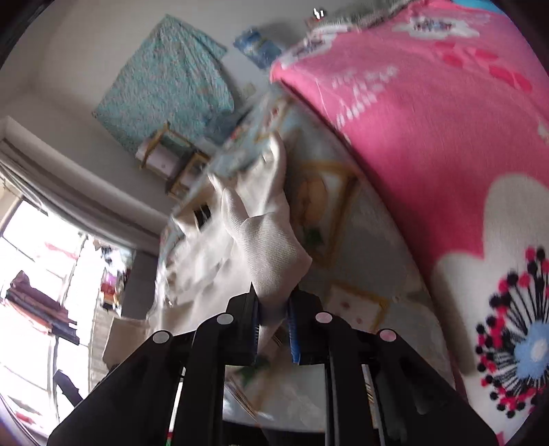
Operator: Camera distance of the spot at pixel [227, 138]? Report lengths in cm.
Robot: 177.3 centimetres
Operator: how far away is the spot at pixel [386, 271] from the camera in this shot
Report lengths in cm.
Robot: 16.1 centimetres
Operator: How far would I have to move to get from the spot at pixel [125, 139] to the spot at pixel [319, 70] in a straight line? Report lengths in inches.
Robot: 82.7 inches
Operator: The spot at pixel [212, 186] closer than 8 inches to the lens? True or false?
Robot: False
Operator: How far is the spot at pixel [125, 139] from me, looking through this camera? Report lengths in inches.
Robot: 63.9 inches
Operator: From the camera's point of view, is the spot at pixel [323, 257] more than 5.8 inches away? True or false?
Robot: True
